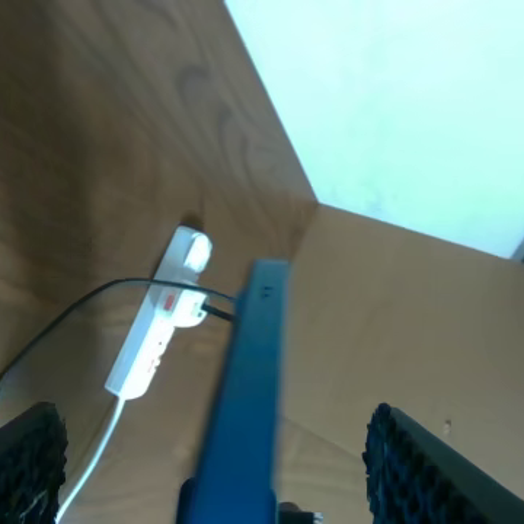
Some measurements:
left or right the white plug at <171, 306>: left
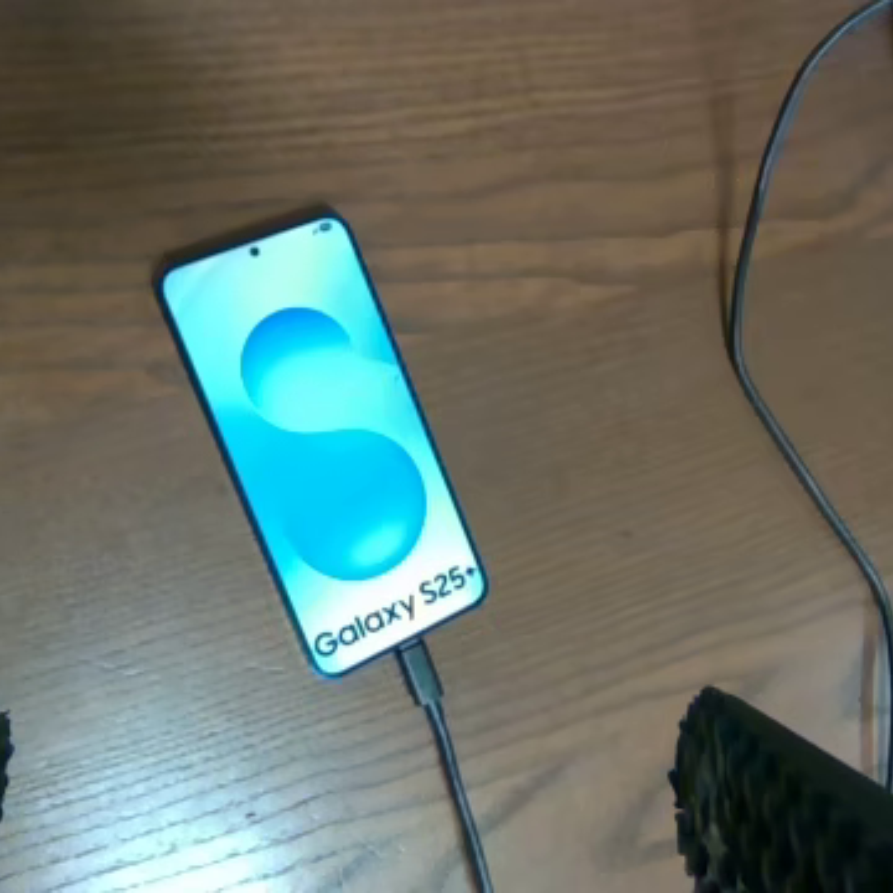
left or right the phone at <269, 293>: left
